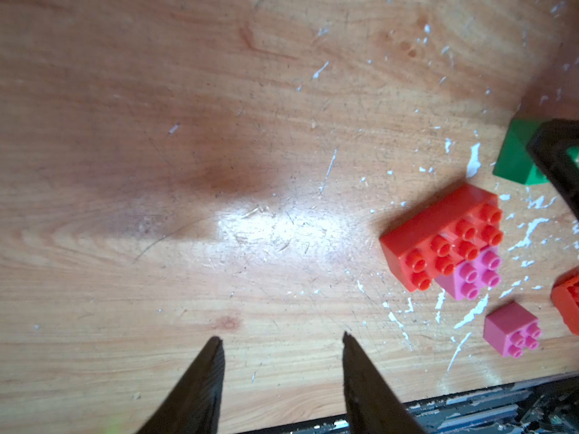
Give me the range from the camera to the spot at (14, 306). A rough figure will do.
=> Maybe 0.11 meters.
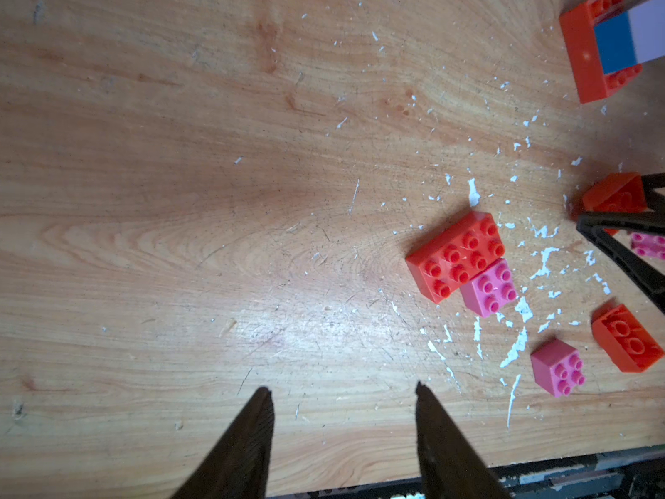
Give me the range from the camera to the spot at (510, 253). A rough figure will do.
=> Maybe 0.22 meters.
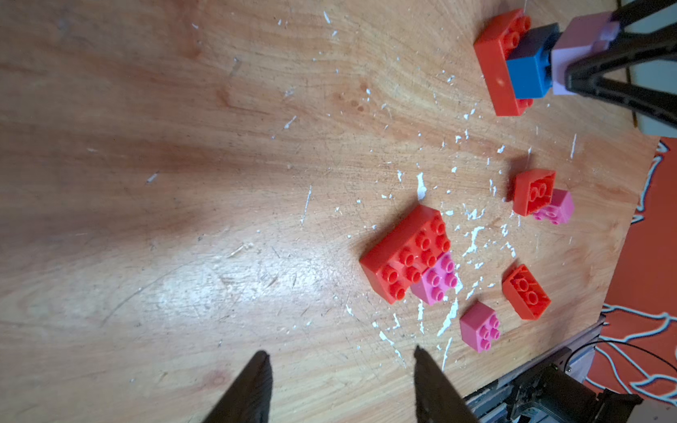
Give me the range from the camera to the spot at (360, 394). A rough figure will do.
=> Maybe 0.22 meters.
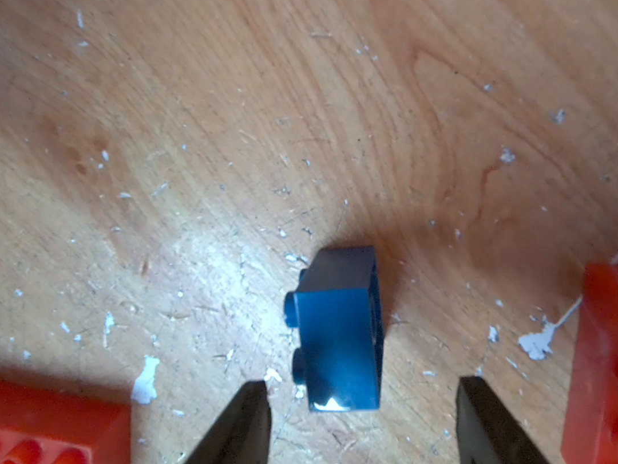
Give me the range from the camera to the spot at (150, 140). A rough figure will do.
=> Maybe 0.14 meters.
